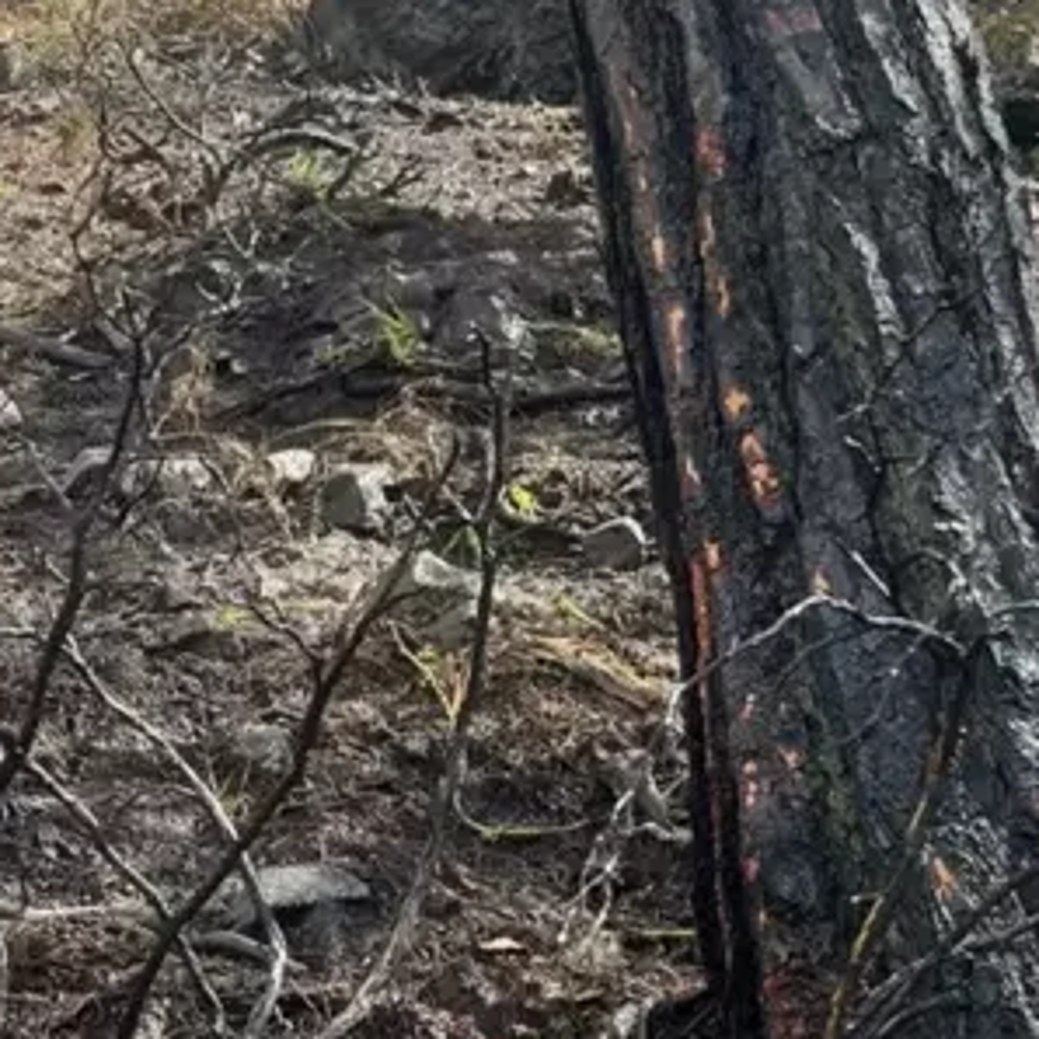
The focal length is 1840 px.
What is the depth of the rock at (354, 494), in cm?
299.6
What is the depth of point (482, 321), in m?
3.863
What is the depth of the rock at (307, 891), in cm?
195.7
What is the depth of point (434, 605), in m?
2.570
